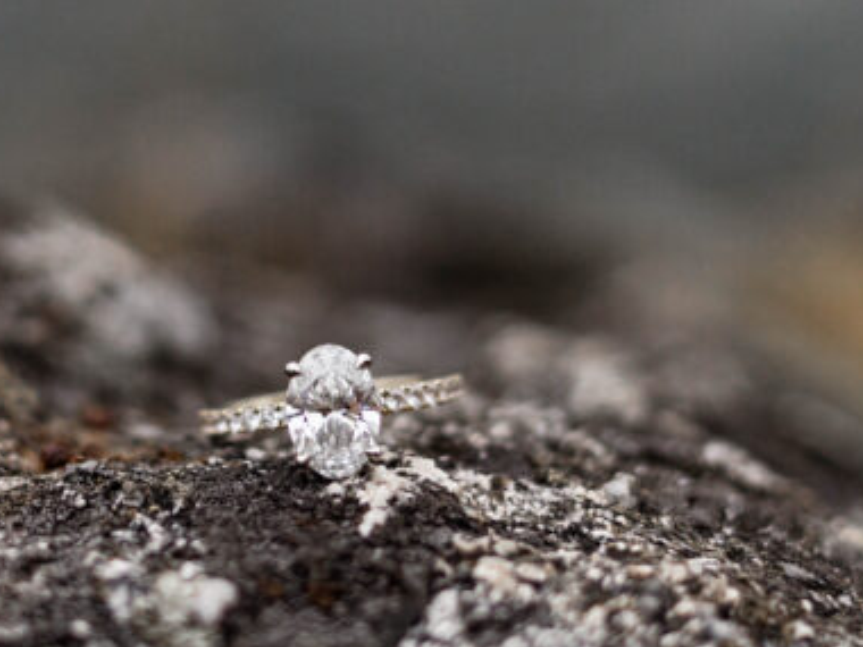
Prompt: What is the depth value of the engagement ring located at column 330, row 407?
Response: 0.122 m

